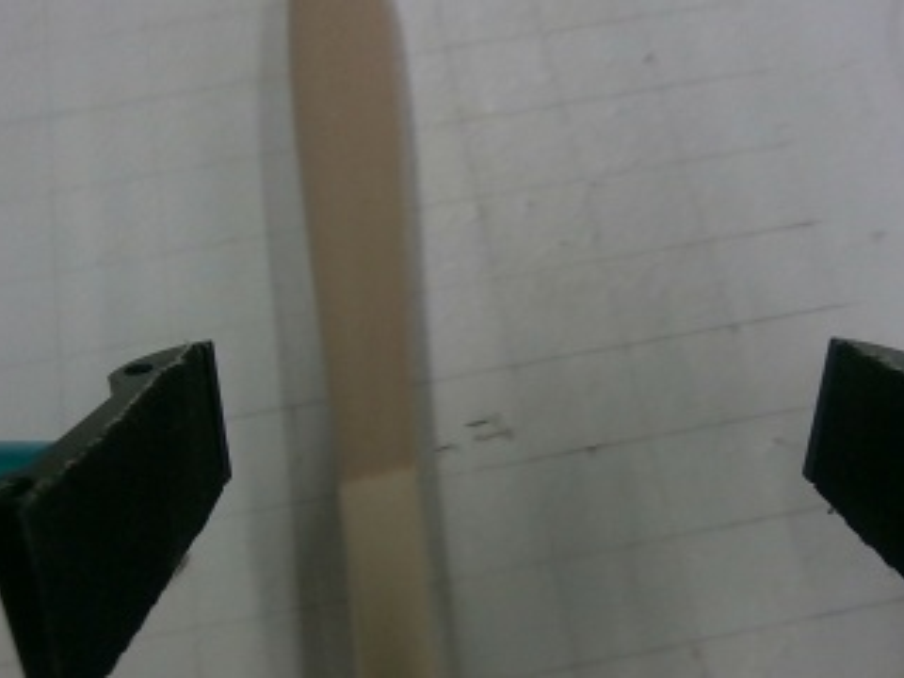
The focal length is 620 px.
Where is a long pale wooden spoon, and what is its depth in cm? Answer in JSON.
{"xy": [363, 351], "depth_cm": 12.7}
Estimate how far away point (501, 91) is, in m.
0.144
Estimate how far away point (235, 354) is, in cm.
13.0
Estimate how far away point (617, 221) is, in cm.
13.6
